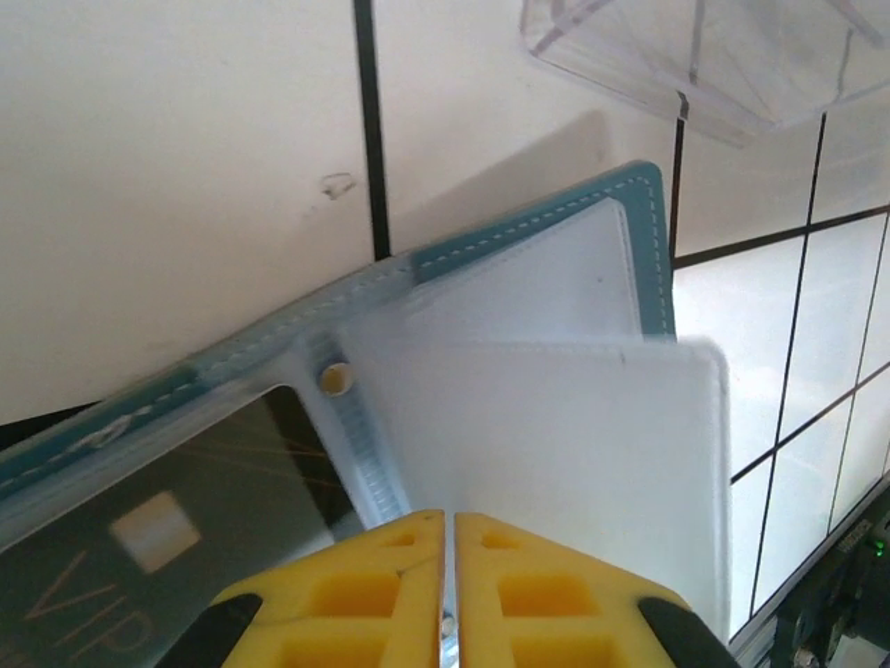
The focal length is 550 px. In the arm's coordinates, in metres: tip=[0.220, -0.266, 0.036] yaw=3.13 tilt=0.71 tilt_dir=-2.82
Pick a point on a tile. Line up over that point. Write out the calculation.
Tile: pixel (842, 253)
Going straight down, the gripper lands at: (382, 488)
Gap right in the image ≈ 0.250 m
Gap up in the image ≈ 0.031 m
Image right, in the arm's axes = (cos(yaw), sin(yaw)) = (cos(3.13), sin(3.13)) = (-1.000, 0.012)
Image up, in the arm's axes = (-sin(yaw), cos(yaw)) = (-0.012, -1.000)
Move = gap right * image right + gap up * image up = 0.250 * (-1.000, 0.012) + 0.031 * (-0.012, -1.000) = (-0.250, -0.028) m
New position = tip + move = (0.220, -0.266) + (-0.250, -0.028) = (-0.030, -0.294) m
Length of the move = sqrt((-0.250)^2 + (-0.028)^2) = 0.252 m
Already lined up (within 0.02 m)? 0.252 >= 0.02, so no
